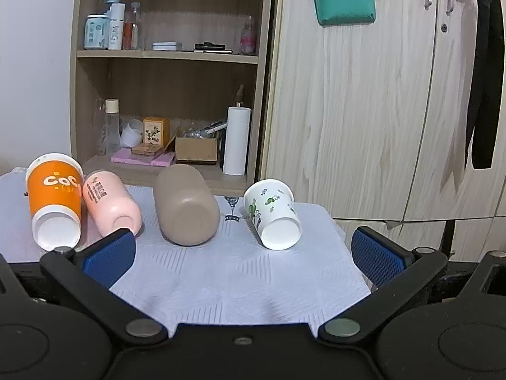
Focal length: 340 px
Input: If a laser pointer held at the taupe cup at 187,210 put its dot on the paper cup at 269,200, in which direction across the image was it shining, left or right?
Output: right
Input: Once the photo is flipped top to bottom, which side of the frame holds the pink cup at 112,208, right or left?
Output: left
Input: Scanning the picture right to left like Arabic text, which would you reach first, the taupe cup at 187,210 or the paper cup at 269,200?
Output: the paper cup
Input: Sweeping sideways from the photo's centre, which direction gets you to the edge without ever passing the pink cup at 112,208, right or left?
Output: right
